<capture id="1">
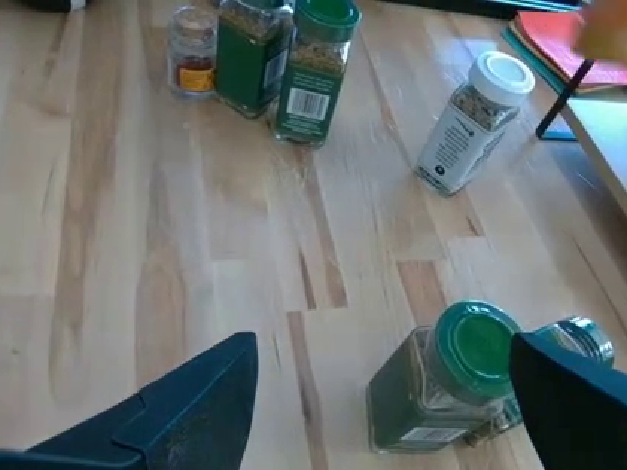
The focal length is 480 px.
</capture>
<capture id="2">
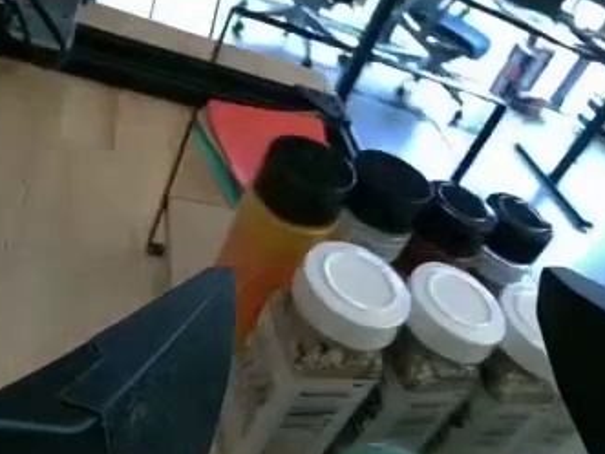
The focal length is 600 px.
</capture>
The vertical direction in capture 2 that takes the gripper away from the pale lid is up.
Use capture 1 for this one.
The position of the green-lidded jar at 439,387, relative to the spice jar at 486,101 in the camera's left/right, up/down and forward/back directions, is 0.060 m left, 0.169 m down and 0.133 m back.
